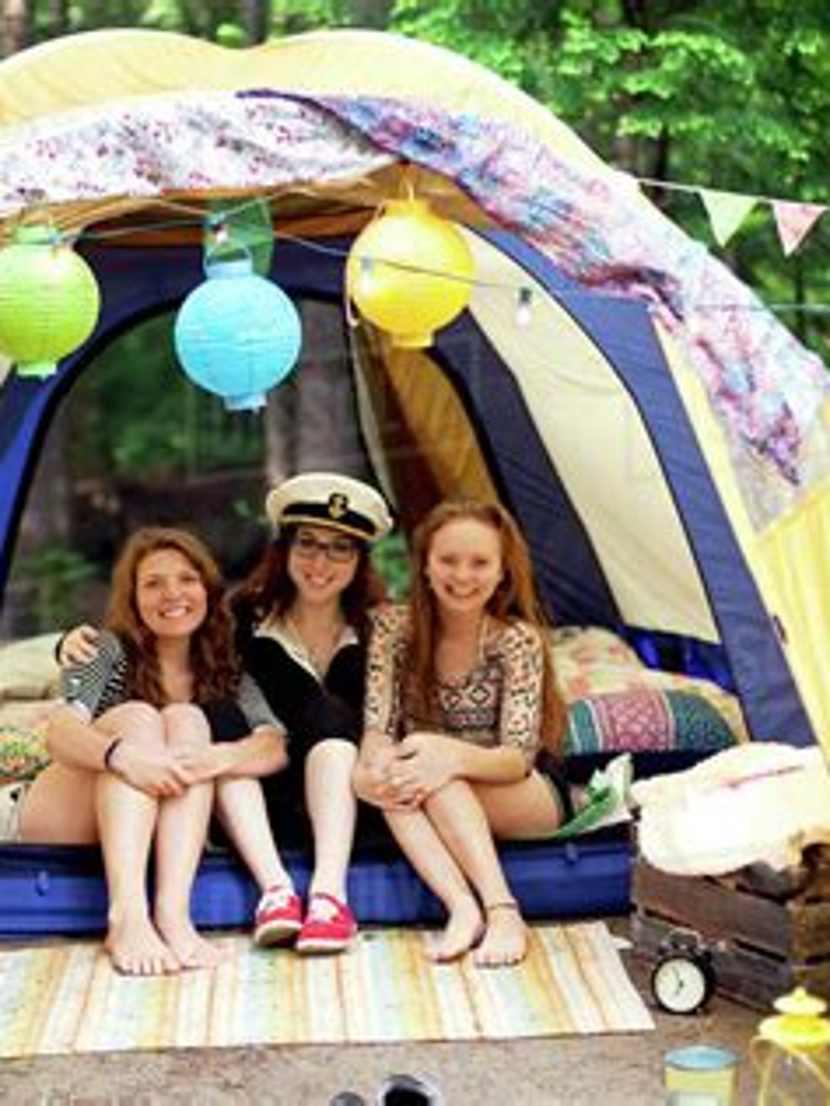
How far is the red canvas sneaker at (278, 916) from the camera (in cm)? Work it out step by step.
Edges: (278, 888), (278, 946)
Real span across the line of sight ≈ 13.2 cm
Span in pixels = 946 - 888 = 58 px
Focal length ≈ 2010 px
Distance from the camera = focal length × real span / span in pixels = 2010 × 13.2 / 58 = 457.4 cm
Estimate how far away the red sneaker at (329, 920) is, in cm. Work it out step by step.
Edges: (296, 935), (356, 934)
Real span across the line of sight ≈ 13.4 cm
Span in pixels = √((356 - 296)² + (935 - 934)²) = 60 px
Distance from the camera = focal length × real span / span in pixels = 2010 × 13.4 / 60 = 448.9 cm
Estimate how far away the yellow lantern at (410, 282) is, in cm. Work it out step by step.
Edges: (452, 221), (370, 325)
Real span across the line of sight ≈ 28.4 cm
Span in pixels = √((452 - 370)² + (325 - 221)²) = 132 px
Distance from the camera = focal length × real span / span in pixels = 2010 × 28.4 / 132 = 432.5 cm
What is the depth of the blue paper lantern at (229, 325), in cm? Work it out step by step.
Edges: (273, 282), (198, 388)
Real span across the line of sight ≈ 27.8 cm
Span in pixels = √((273 - 198)² + (388 - 282)²) = 130 px
Distance from the camera = focal length × real span / span in pixels = 2010 × 27.8 / 130 = 429.8 cm
